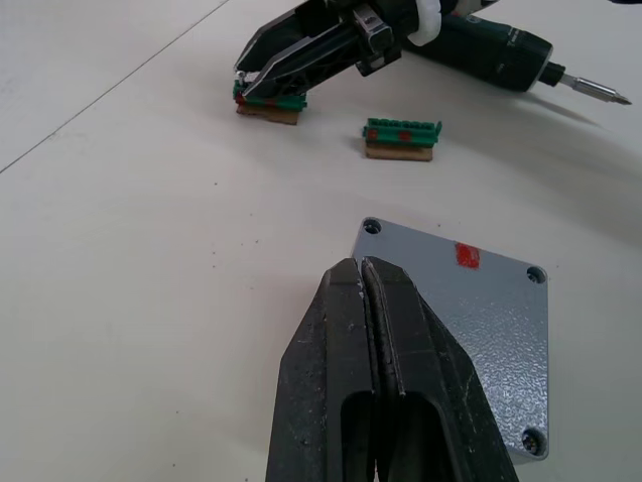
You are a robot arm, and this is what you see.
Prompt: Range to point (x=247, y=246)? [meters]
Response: 0.216 m

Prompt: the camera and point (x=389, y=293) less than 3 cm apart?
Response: no

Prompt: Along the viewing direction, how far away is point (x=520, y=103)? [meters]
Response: 0.302 m

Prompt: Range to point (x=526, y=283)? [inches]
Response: 6.0 in

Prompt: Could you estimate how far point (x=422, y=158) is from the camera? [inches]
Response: 10.1 in

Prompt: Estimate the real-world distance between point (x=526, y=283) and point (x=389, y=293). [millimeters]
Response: 102 mm

